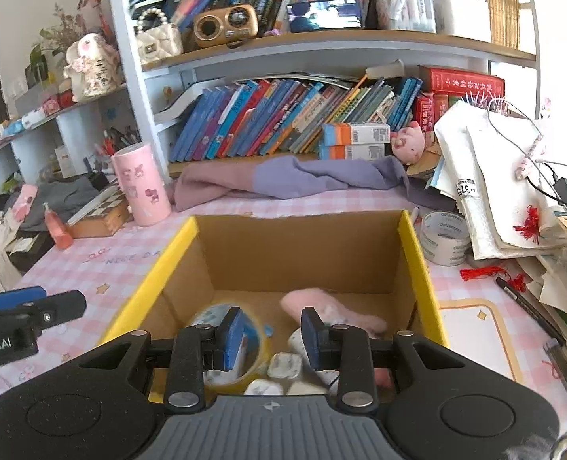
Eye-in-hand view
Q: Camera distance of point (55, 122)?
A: 39.2in
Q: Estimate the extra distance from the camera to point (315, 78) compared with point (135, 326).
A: 15.1in
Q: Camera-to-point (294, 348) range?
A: 10.4in
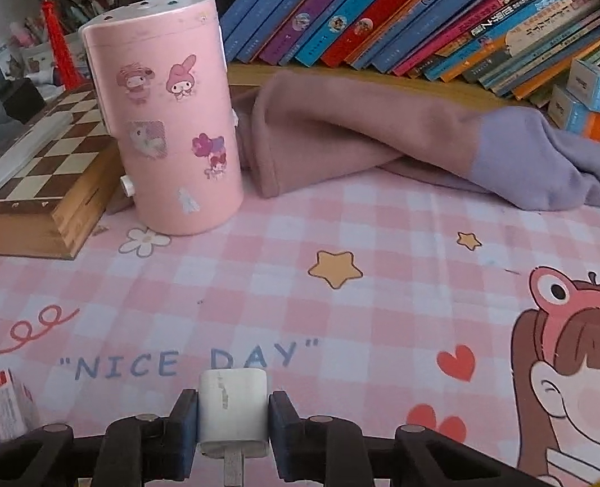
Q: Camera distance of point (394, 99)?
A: 13.6in
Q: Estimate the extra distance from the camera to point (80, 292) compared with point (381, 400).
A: 2.0in
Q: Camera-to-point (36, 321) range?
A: 9.5in
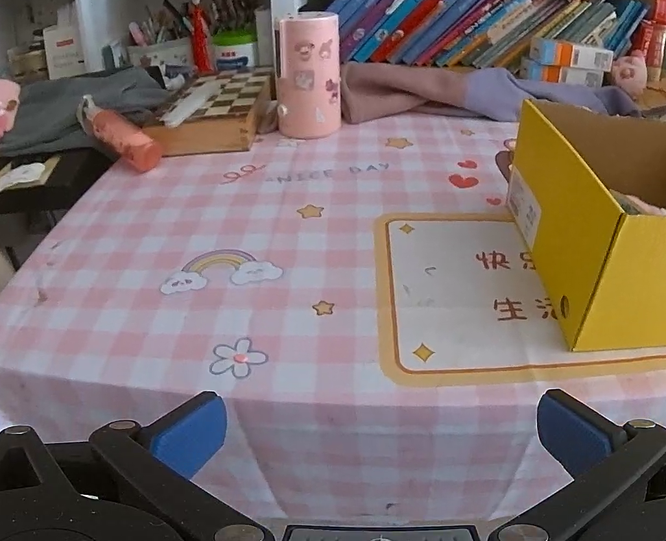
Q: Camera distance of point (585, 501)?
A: 2.5in
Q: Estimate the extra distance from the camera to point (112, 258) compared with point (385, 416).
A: 5.3in
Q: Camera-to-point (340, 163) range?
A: 22.3in
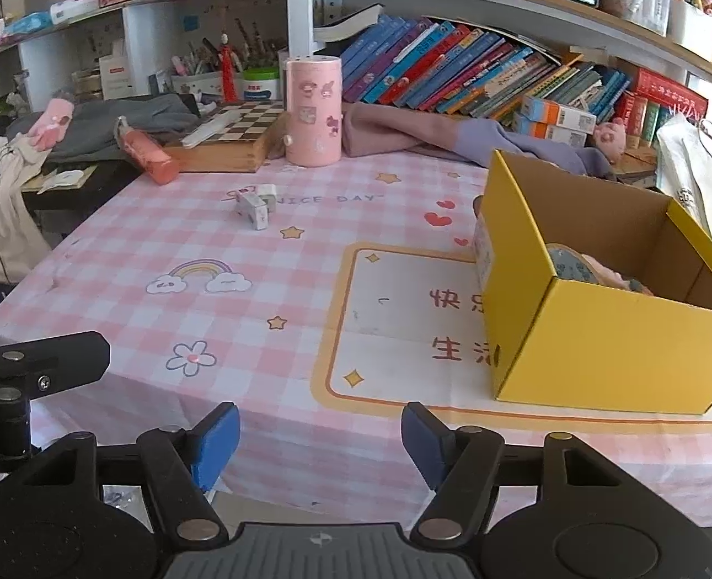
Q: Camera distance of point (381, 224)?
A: 18.7in
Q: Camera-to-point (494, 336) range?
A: 12.6in
